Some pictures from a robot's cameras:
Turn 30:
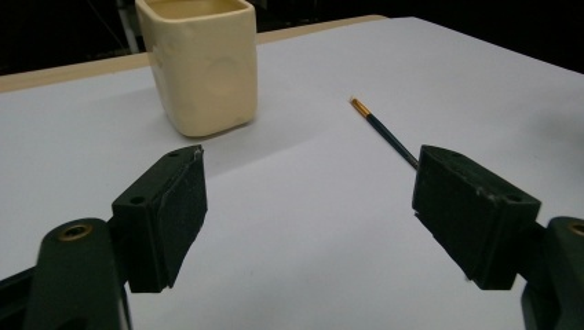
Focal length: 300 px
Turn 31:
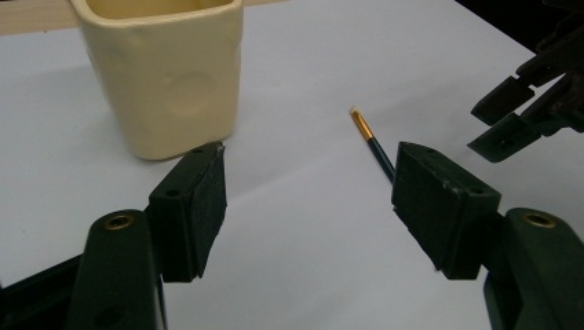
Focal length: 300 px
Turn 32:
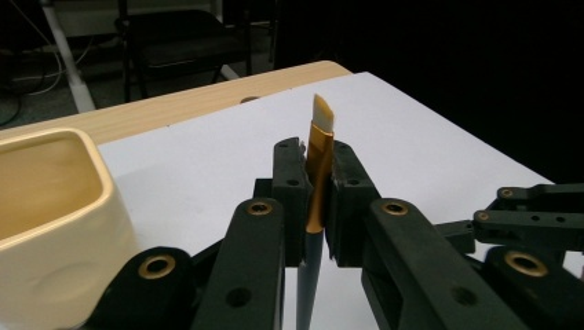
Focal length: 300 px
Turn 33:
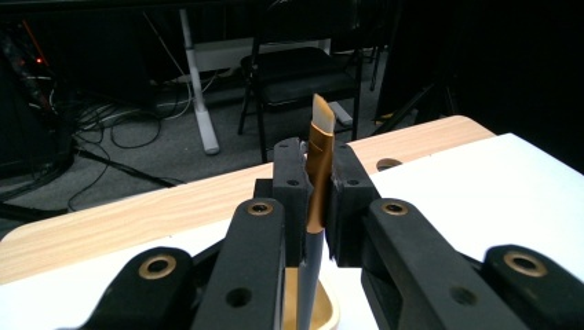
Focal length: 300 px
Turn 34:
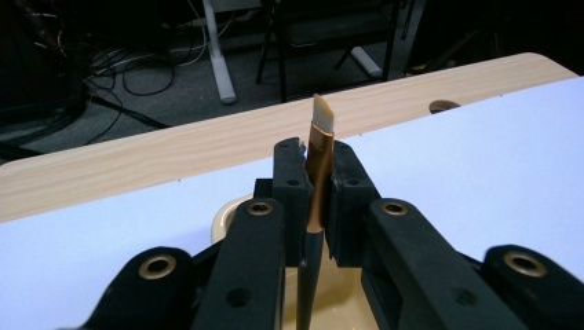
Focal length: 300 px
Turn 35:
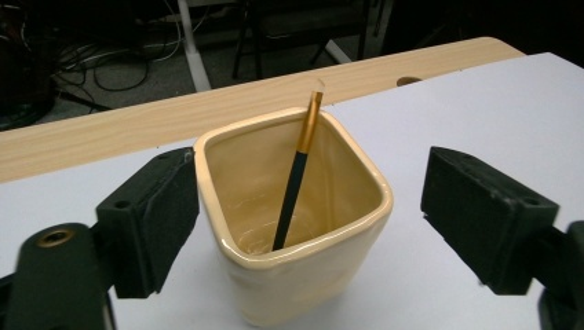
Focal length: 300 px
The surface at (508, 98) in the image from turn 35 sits 37.9 cm from the camera.
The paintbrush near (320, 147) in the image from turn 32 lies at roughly 9.3 cm from the camera.
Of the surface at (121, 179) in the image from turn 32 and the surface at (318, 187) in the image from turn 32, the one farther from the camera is the surface at (121, 179) in the image from turn 32.
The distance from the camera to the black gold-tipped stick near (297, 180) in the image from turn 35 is 17.4 cm.
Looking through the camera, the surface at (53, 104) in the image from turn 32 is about 134.1 cm away.
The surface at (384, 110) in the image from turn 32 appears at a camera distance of 48.5 cm.
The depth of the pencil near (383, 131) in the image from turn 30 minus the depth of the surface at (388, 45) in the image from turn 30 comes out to -19.7 cm.
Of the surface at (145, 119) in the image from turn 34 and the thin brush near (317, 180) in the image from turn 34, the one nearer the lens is the thin brush near (317, 180) in the image from turn 34.
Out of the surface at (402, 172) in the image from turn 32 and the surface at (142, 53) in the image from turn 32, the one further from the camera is the surface at (142, 53) in the image from turn 32.
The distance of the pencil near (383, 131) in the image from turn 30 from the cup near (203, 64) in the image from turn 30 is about 18.4 cm.
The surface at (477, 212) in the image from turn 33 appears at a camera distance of 39.6 cm.
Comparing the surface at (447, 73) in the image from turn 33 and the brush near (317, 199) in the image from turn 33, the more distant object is the surface at (447, 73) in the image from turn 33.
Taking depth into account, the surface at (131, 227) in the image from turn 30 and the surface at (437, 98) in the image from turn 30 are 39.1 cm apart.
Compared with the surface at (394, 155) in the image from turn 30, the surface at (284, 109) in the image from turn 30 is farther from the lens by 5.1 cm.
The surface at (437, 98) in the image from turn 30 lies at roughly 37.6 cm from the camera.
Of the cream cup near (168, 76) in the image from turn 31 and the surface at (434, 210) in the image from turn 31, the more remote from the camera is the cream cup near (168, 76) in the image from turn 31.
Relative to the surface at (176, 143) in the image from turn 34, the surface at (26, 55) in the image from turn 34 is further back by 71.1 cm.
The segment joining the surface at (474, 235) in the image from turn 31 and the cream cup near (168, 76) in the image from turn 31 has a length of 16.0 cm.
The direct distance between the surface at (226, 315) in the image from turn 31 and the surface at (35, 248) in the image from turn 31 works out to 11.9 cm.
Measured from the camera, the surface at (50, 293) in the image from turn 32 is 17.1 cm away.
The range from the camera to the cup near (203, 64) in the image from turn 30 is 24.0 cm.
